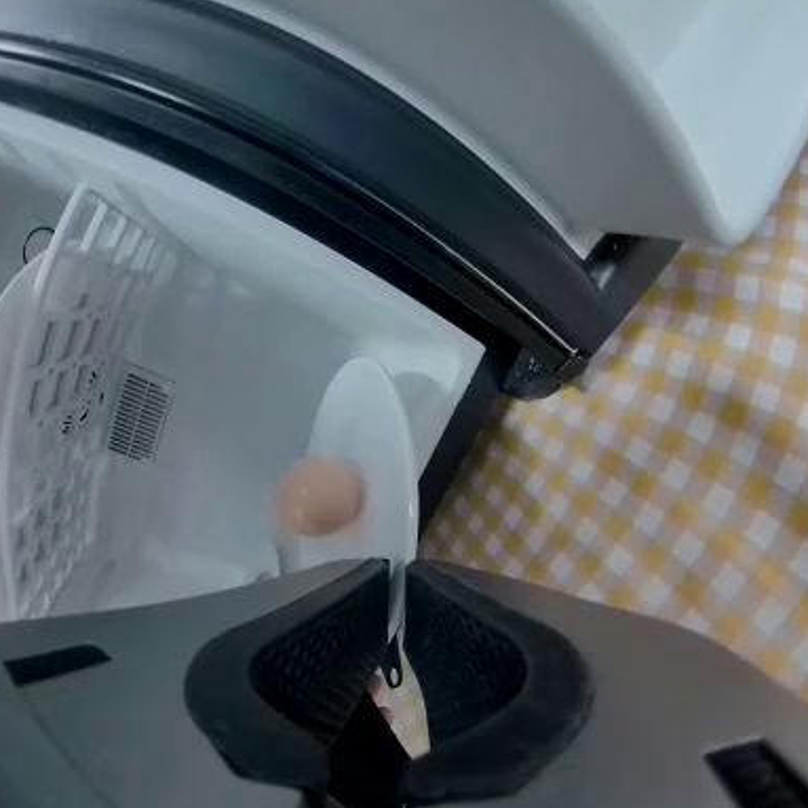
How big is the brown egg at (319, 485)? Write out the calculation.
Actual size: about 3.8 cm
Edge pixels: (319, 458), (319, 534)
Size in the image = 534 - 458 = 76 px
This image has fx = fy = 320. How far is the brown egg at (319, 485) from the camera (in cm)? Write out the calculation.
Distance = focal length * actual size / size in the image = 320 * 3.8 / 76 = 16.0 cm
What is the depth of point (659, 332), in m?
0.12
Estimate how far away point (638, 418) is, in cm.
11.9
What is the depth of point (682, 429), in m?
0.10
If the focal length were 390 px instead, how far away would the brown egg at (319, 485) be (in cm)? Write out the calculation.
Distance = focal length * actual size / size in the image = 390 * 3.8 / 76 = 19.5 cm
